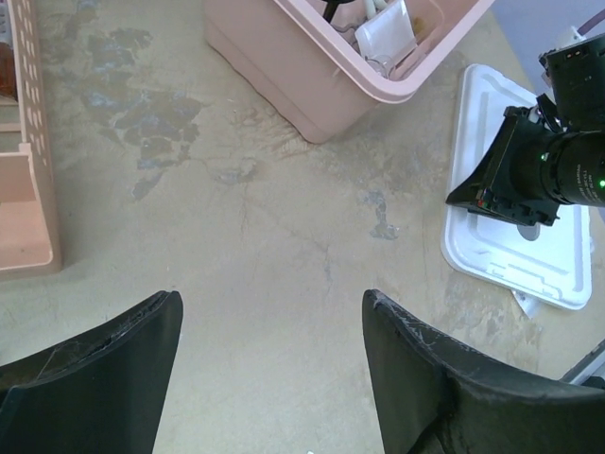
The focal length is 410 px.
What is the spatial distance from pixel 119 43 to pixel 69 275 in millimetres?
222

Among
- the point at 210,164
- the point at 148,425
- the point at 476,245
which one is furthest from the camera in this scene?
the point at 476,245

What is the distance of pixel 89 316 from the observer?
1.030 ft

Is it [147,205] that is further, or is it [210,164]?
[210,164]

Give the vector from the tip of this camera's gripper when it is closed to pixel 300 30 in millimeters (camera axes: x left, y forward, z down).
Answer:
(-10, 153, -172)

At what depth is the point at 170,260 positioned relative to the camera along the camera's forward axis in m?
0.348

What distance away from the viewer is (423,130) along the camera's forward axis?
0.497 metres

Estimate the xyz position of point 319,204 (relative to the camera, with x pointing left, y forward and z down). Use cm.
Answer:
(-1.7, 41.7, -2.3)

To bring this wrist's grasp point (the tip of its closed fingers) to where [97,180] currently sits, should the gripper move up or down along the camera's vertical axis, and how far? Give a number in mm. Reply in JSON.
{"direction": "up", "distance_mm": 66}

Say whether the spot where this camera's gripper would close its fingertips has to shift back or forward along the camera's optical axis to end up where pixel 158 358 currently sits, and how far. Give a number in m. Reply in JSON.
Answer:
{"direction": "back", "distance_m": 0.029}

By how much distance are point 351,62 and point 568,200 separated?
20.6 centimetres

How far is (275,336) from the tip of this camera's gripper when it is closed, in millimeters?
231

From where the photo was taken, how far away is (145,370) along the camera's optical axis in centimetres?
10.8

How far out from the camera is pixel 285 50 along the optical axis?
333 mm

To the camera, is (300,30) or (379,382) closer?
(379,382)

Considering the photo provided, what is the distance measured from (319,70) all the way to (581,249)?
1.388ft

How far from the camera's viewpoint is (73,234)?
324 mm

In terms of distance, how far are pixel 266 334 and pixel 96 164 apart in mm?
210

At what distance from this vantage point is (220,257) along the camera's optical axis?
0.365m

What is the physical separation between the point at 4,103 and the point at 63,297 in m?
0.166

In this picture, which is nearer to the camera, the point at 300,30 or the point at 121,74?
the point at 300,30

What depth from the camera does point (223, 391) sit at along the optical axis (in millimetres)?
338

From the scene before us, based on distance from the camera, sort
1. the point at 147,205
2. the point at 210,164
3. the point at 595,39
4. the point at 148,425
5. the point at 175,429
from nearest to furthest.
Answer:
the point at 148,425 < the point at 595,39 < the point at 175,429 < the point at 147,205 < the point at 210,164

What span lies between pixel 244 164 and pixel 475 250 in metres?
0.275

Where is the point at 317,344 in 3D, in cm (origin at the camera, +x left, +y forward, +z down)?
(-1.4, 37.9, 11.0)

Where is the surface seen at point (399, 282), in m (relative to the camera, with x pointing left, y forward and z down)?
(-0.102, 0.431, 0.058)

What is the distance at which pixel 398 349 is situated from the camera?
10.1 cm
